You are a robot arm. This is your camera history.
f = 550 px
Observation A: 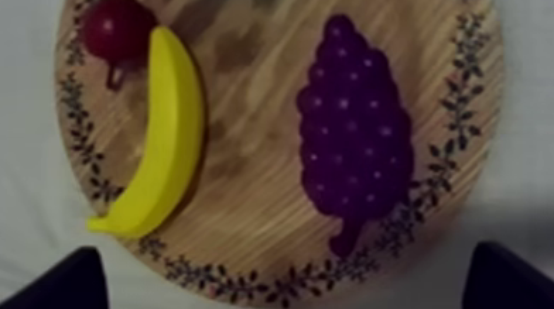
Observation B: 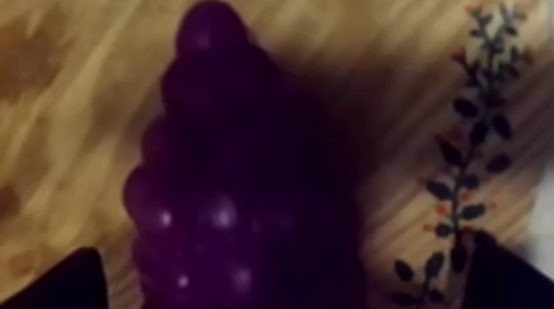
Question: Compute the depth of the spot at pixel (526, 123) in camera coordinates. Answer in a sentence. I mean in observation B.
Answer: That's 15.0 centimetres.

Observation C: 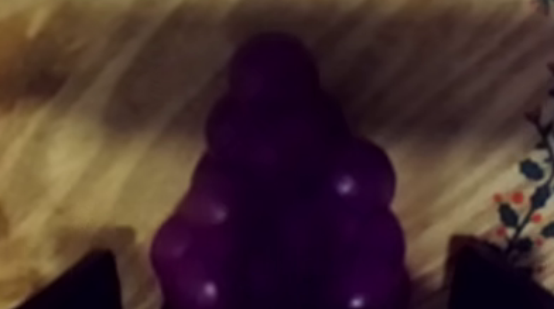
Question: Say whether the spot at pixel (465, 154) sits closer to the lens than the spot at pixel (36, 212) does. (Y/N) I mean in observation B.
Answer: Y.

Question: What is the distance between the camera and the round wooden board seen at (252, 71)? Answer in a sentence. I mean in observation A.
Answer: The depth is 36.9 centimetres.

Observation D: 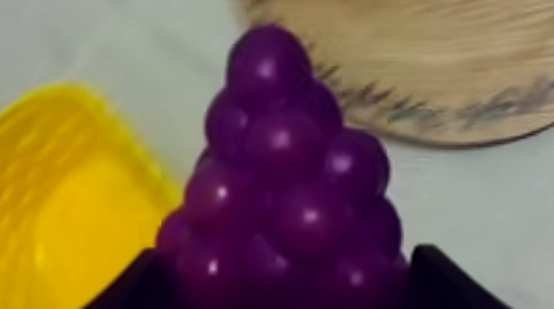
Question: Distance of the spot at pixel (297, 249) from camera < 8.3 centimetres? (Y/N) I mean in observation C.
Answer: N.

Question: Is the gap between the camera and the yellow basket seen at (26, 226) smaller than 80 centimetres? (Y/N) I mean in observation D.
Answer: Y.

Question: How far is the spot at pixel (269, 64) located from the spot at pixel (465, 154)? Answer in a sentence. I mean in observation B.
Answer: It comes to 6.5 centimetres.

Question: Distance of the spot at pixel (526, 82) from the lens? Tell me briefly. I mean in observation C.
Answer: Depth: 13.2 centimetres.

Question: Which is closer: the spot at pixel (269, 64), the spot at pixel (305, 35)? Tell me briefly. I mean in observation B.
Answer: Closer: the spot at pixel (269, 64)

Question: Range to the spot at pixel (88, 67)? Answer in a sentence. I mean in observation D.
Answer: I'd say 43.7 centimetres.

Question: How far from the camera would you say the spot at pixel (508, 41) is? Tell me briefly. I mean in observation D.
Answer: Looks like 36.2 centimetres.

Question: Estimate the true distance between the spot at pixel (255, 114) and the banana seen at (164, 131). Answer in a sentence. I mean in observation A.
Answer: I'd say 6.3 centimetres.

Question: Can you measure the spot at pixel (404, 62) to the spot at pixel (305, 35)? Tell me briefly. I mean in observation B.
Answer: Straight line: 3.1 centimetres.

